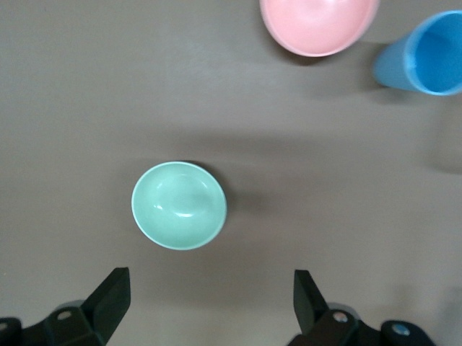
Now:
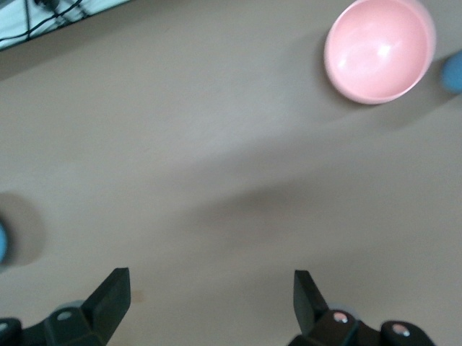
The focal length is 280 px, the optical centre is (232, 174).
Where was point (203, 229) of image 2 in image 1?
[84, 125]
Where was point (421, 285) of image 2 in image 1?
[278, 255]
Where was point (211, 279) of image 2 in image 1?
[78, 180]
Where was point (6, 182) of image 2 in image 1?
out of view
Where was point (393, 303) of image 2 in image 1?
[247, 263]
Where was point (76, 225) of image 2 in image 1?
out of view
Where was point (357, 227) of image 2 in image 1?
[240, 181]
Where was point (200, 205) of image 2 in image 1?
[89, 98]
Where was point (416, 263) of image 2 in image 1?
[281, 235]
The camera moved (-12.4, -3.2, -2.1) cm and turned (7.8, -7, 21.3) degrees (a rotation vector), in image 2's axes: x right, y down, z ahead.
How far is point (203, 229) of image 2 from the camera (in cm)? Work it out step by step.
Same point in image 1: (84, 125)
Lens distortion: small
With the camera's turn undone = (84, 125) rotated by (-7.8, 7, -21.3) degrees = (125, 212)
Parallax in x = 125 - 203 = -78 px
Pixels from centre = 125 - 232 = -107 px
Depth = (focal length × move right - pixels from centre × move ahead) / parallax = (280 × (-12.4) - (-107) × (-2.1)) / (-78) = (-3472 - 224.7) / (-78) = -3696.7 / (-78) = 47.4 cm
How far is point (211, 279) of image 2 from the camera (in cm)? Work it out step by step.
Same point in image 1: (78, 180)
Lens distortion: small
With the camera's turn undone = (78, 180) rotated by (-7.8, 7, -21.3) degrees = (135, 264)
Parallax in x = 135 - 211 = -76 px
Pixels from centre = 135 - 232 = -97 px
Depth = (focal length × move right - pixels from centre × move ahead) / parallax = (280 × (-12.4) - (-97) × (-2.1)) / (-76) = (-3472 - 203.7) / (-76) = -3675.7 / (-76) = 48.4 cm
